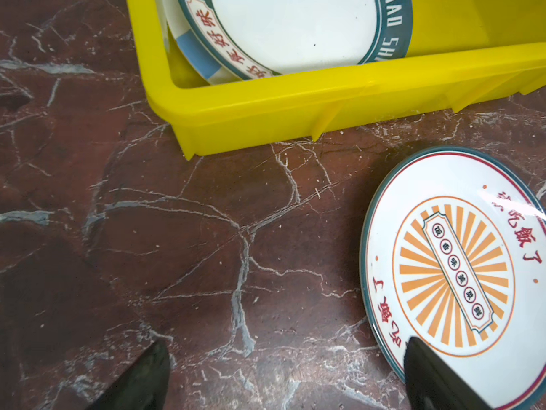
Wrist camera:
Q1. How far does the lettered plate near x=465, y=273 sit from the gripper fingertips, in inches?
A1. Around 8.7 inches

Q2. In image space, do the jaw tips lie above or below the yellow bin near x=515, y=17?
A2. Below

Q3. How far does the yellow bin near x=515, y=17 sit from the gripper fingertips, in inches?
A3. Around 14.9 inches

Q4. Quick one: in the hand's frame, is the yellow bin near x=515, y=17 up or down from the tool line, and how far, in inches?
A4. Up: 4.1 inches

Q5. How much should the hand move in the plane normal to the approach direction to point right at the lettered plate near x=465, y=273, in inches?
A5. Right: 6.3 inches, down: 3.3 inches

